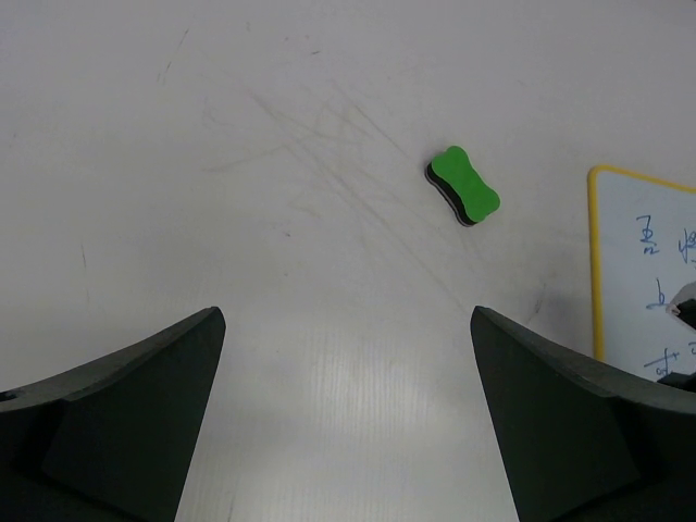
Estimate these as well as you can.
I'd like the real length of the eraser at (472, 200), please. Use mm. It measures roughly 69 mm.
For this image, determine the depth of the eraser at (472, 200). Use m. I'd say 0.387 m.
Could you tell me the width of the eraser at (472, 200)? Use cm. It measures about 3.8 cm.
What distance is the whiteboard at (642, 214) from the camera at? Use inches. The depth is 17.9 in.
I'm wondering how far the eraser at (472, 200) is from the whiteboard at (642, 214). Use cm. About 21.5 cm apart.
